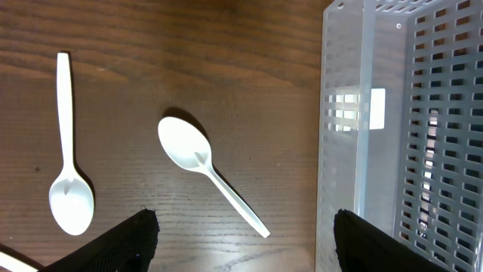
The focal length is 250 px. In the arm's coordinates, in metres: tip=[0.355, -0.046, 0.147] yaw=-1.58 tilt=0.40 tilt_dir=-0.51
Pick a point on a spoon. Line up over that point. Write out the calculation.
Spoon: pixel (185, 143)
Spot straight below the gripper: (211, 154)
Error right in the picture ≈ -0.025 m
Error up in the picture ≈ 0.011 m
Picture right, in the arm's axes = (cos(yaw), sin(yaw)) = (cos(-1.58), sin(-1.58)) = (-0.009, -1.000)
Picture up, in the arm's axes = (-sin(yaw), cos(yaw)) = (1.000, -0.009)
Move = error right · picture right + error up · picture up = -0.025 · (-0.009, -1.000) + 0.011 · (1.000, -0.009) = (0.011, 0.025) m
Goal = tip + move = (0.355, -0.046) + (0.011, 0.025) = (0.366, -0.021) m
Distance to move = √(0.011² + 0.025²) = 0.027 m
Lined up to begin with (within 0.02 m)? 0.027 ≥ 0.02, so no
